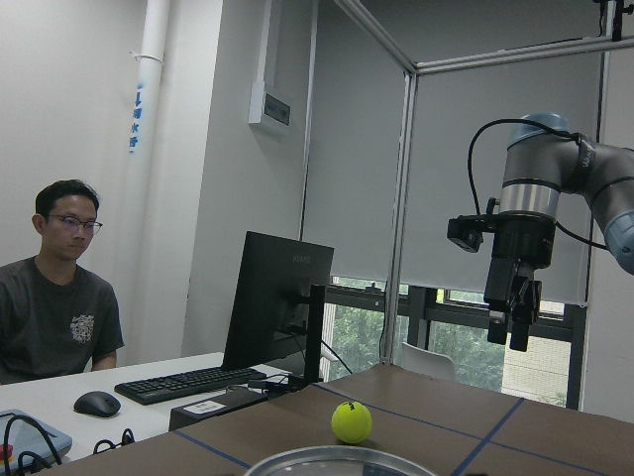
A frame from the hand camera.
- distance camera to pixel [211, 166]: 94.0 inches
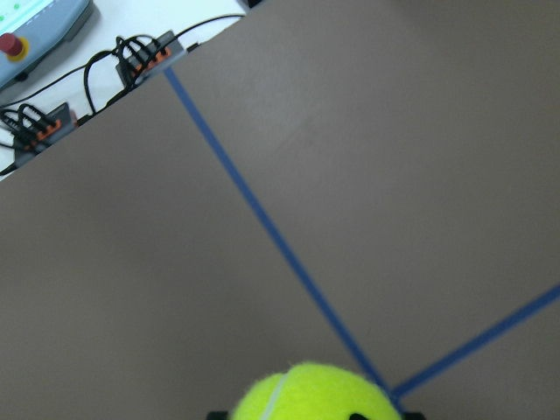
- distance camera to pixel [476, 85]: 15.0 inches
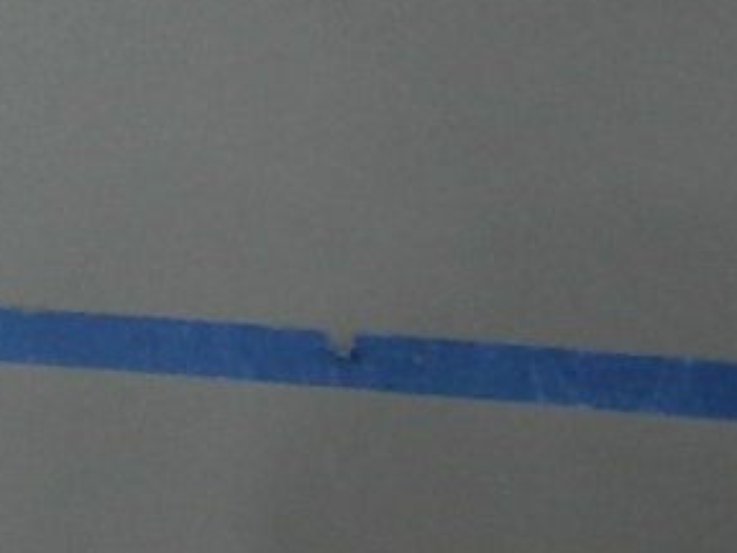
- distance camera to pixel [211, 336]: 8.4 inches
